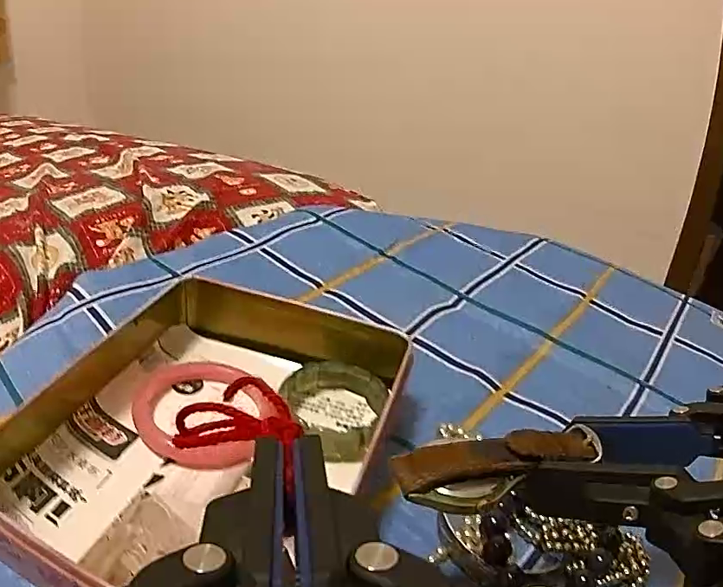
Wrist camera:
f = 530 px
How much distance separates the camera from the spot at pixel (67, 574)? Reply in plain English.
About 0.5 ft from the camera.
Guess how far the spot at pixel (506, 363) is from the lens. Reply in plain English.
Around 1.2 ft.
How far does the spot at pixel (709, 291) lie from the point of view of this shot? Reply in plain English.
Roughly 5.6 ft from the viewpoint.
Compute the depth of the spot at pixel (600, 170) in camera coordinates. Reply in plain English.
The depth is 4.0 ft.
how about the spot at pixel (137, 2), is it farther than 2.4 ft from the camera
Reply YES or NO.
YES
Estimate how far from the lens the spot at pixel (514, 112) is. Reply in plain English.
The spot at pixel (514, 112) sits about 4.2 ft away.
Kindly provide the distance between the spot at pixel (67, 574) and the spot at pixel (600, 170). Reply in plain English.
Roughly 4.4 ft in a straight line.
Not the pixel distance, the real one: how far is the spot at pixel (137, 2) from the spot at pixel (506, 363)? Reply in plain English.
Looks like 6.8 ft.
